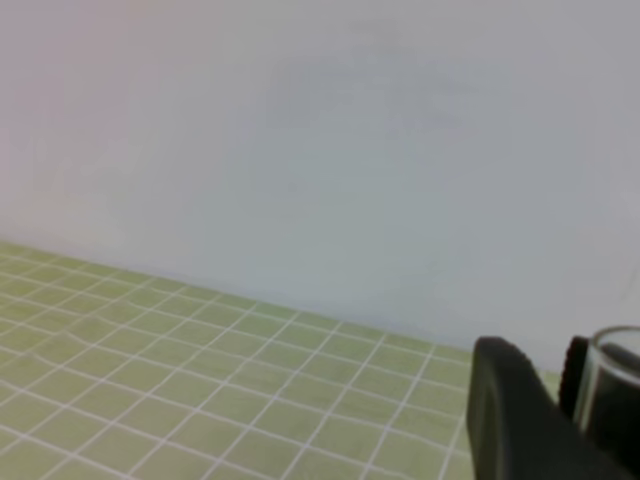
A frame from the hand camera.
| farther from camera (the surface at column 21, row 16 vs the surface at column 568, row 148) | The surface at column 21, row 16. |
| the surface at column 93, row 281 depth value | 680 millimetres. |
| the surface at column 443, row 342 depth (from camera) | 567 millimetres. |
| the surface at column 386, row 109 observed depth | 510 millimetres. |
